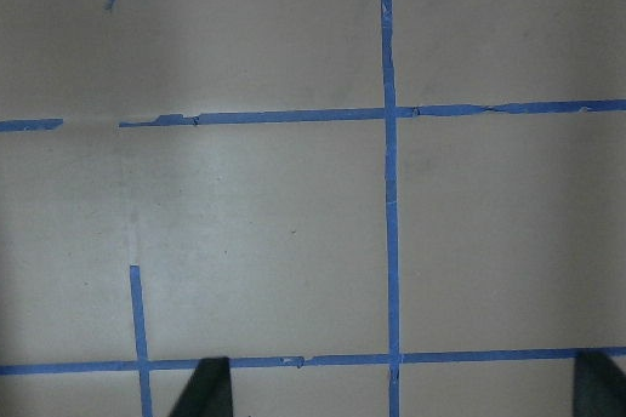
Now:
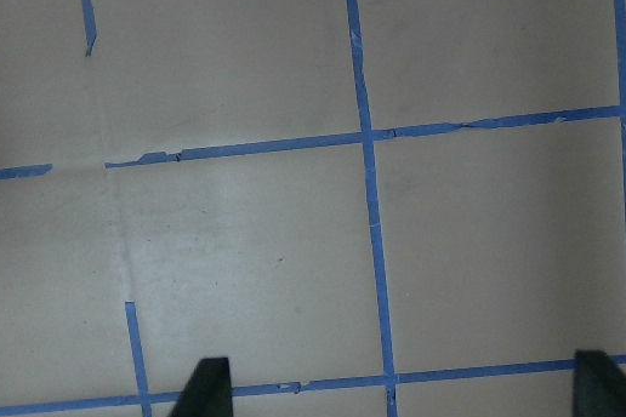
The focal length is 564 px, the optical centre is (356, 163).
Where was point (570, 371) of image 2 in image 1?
[572, 361]
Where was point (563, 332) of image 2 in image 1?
[569, 321]
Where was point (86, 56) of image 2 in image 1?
[107, 10]
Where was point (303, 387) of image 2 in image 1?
[307, 361]
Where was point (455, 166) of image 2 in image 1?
[476, 149]
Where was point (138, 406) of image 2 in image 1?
[136, 372]
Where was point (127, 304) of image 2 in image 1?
[132, 268]
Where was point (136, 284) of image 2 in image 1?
[142, 247]
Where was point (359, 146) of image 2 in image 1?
[382, 122]
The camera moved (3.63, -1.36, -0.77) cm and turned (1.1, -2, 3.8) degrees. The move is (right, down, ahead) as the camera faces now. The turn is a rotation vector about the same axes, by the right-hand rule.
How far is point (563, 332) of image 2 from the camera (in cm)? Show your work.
Match in image 1: (569, 321)
Lens distortion: small
Corrected for the turn = (569, 321) rotated by (-1.1, 2, -3.8) degrees = (604, 320)
Parallax in x = 604 - 563 = 41 px
Pixels from centre = 604 - 356 = 248 px
Depth = (focal length * move right - pixels from centre * move ahead) / parallax = (564 * 3.63 - 248 * (-0.77)) / 41 = (2047.32 - (-190.96)) / 41 = 2238.28 / 41 = 54.6 cm
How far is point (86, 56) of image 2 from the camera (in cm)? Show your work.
Match in image 1: (107, 10)
Lens distortion: small
Corrected for the turn = (107, 10) rotated by (-1.1, 2, -3.8) degrees = (122, 40)
Parallax in x = 122 - 86 = 36 px
Pixels from centre = 122 - 356 = -234 px
Depth = (focal length * move right - pixels from centre * move ahead) / parallax = (564 * 3.63 - (-234) * (-0.77)) / 36 = (2047.32 - 180.18) / 36 = 1867.14 / 36 = 51.9 cm
